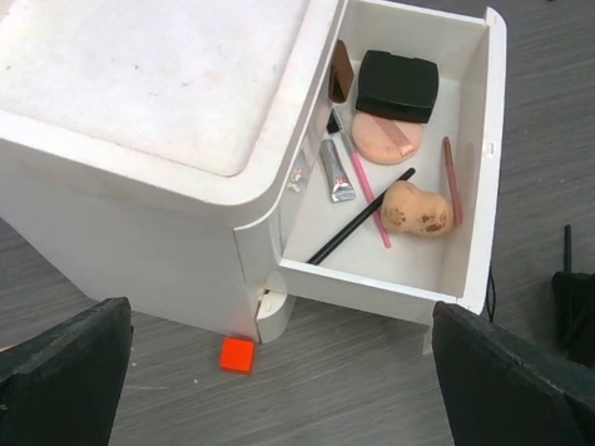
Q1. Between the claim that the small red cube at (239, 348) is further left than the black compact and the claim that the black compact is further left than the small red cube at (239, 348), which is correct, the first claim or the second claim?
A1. the first claim

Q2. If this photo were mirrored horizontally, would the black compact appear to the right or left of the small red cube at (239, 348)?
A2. left

